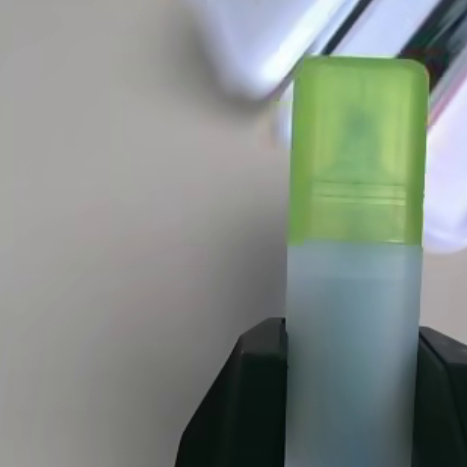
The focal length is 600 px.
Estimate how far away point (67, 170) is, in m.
0.220
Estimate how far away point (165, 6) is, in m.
0.232
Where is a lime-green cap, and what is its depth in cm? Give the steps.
Pixel: (358, 106)
Edge pixels: (355, 240), (362, 57)
Size in pixels = sqrt((362 - 355)**2 + (240 - 57)**2) = 183 px
Real size ~ 3.3 cm
Distance = focal length * real size / size in pixels = 600 * 3.3 / 183 = 10.8 cm
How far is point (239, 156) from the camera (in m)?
0.220
